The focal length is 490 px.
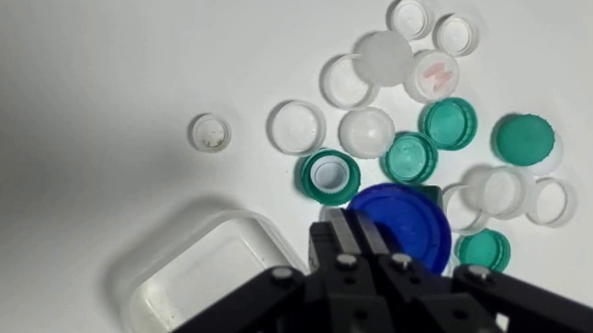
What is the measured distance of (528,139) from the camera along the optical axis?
0.380m

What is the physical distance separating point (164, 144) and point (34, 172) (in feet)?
0.285

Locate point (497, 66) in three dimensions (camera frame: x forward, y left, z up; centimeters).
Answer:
(38.2, -15.1, 7.6)

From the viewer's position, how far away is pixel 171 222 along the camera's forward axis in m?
0.337

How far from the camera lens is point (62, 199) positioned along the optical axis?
32.0cm

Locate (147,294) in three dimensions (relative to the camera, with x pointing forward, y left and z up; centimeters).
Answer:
(33.4, 10.6, -9.0)

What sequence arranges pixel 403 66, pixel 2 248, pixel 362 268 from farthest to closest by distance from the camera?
pixel 403 66
pixel 2 248
pixel 362 268

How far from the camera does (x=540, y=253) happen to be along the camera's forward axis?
405mm

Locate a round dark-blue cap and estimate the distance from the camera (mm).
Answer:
[417,227], 174 mm

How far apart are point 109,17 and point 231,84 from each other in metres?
0.090

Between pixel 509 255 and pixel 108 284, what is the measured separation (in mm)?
303

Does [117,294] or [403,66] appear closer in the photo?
[117,294]

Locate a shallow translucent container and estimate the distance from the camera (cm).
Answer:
(216, 270), 34.5 cm

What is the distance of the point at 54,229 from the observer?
0.320 m

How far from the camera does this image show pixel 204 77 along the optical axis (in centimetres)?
33.6

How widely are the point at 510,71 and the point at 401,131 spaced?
0.322 feet

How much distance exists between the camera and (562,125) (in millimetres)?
399

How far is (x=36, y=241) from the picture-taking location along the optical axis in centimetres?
31.8

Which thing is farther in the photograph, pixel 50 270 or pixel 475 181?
pixel 475 181
